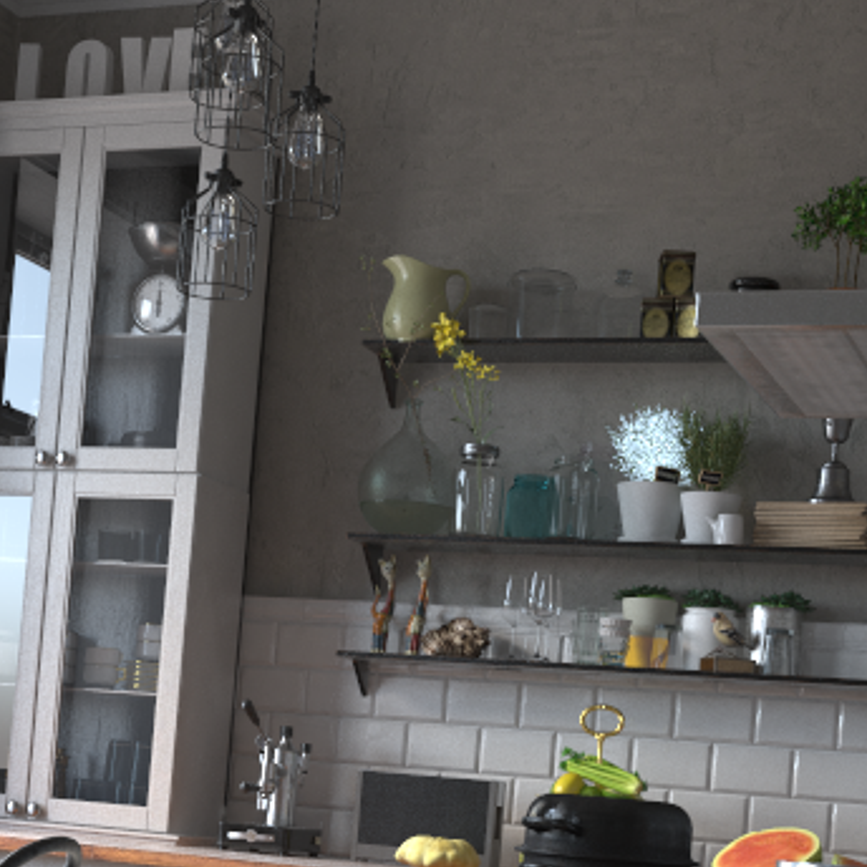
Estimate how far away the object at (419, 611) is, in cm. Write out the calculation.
Opposite edges: (424, 555), (412, 655)
Real size ≈ 25.3 cm
Apparent size = √((424 - 412)² + (655 - 555)²) = 101 px
Focal length ≈ 2230 px
Depth = focal length · real size / apparent size = 2230 · 25.3 / 101 = 558.6 cm
